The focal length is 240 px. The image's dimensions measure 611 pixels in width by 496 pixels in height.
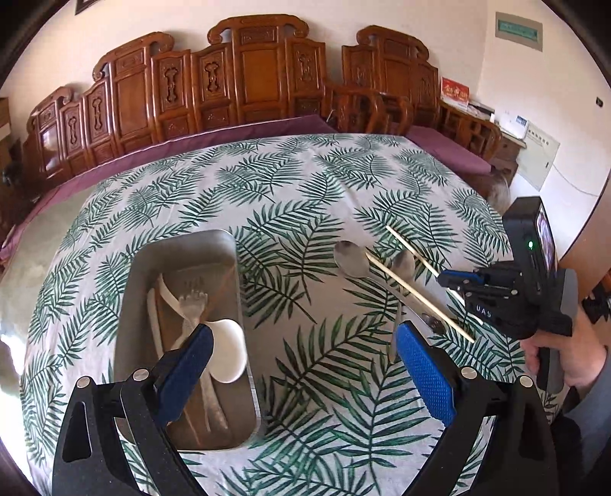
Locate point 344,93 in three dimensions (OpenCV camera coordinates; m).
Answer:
(0.167, -0.706, 0.804)

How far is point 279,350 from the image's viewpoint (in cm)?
20.9

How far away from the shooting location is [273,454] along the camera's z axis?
0.468ft

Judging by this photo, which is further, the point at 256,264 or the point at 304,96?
the point at 304,96

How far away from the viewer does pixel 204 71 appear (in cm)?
81.0

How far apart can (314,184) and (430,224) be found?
0.213 m

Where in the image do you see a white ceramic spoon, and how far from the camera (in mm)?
[229,351], 181 mm

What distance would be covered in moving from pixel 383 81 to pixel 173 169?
4.143ft

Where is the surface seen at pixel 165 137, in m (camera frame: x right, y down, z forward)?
(-0.730, -0.641, 0.945)

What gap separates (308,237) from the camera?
0.308 m

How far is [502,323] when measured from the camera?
14.6cm

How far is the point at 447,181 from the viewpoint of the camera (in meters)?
0.460

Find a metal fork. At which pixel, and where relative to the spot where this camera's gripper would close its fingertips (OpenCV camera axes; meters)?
[192, 304], offset (-0.109, 0.009, 0.076)

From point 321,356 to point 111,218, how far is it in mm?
454

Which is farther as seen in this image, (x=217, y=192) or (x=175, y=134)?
(x=175, y=134)

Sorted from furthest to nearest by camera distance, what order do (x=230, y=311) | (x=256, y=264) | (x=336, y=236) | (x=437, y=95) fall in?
(x=437, y=95), (x=336, y=236), (x=256, y=264), (x=230, y=311)

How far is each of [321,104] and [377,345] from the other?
1247mm

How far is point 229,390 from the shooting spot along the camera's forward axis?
0.178 metres

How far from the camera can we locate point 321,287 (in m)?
0.258
